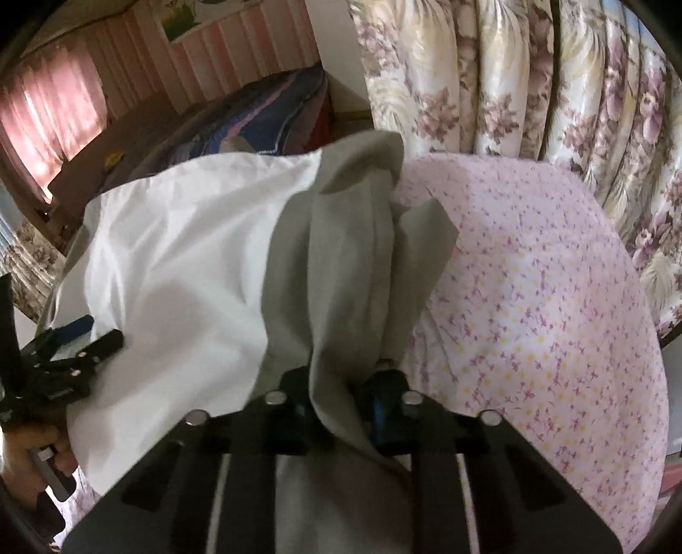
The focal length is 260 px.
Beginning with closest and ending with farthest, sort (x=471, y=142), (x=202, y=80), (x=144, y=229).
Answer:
(x=144, y=229)
(x=471, y=142)
(x=202, y=80)

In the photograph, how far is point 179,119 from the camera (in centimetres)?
202.8

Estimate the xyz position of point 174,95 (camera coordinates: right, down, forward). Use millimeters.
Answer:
(-2168, -2389, 2232)

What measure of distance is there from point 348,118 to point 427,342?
242.6 cm

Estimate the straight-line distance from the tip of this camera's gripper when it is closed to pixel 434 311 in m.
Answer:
0.064

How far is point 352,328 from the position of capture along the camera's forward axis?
0.098m

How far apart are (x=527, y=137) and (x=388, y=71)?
188 mm

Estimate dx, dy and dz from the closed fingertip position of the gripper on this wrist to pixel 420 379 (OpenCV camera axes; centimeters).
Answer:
(4.2, 1.8, 0.3)

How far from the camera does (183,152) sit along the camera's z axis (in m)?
1.095

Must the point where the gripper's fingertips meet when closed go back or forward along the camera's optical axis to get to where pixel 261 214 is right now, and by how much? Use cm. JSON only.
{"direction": "forward", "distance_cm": 6.9}

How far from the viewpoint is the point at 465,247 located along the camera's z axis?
177 millimetres

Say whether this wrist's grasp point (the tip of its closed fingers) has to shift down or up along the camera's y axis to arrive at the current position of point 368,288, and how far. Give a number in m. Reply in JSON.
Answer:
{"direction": "up", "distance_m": 0.033}

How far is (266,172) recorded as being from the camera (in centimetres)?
22.1

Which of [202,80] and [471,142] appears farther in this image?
[202,80]

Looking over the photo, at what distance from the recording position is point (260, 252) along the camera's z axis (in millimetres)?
182

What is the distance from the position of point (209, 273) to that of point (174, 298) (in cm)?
3.7

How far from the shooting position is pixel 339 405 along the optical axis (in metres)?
0.084

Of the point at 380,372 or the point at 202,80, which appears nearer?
the point at 380,372

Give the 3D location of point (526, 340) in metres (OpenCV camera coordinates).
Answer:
(0.112, 0.037, 0.128)

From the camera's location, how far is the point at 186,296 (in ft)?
0.571

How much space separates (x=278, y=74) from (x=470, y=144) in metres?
2.777

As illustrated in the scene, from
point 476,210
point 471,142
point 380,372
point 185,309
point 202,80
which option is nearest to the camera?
point 380,372

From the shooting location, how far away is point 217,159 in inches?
9.42

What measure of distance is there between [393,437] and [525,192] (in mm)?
248

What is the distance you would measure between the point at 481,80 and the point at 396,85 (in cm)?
10.6

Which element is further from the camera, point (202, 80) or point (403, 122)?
point (202, 80)

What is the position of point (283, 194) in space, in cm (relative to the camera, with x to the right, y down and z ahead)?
(-4.8, -7.1, 20.7)
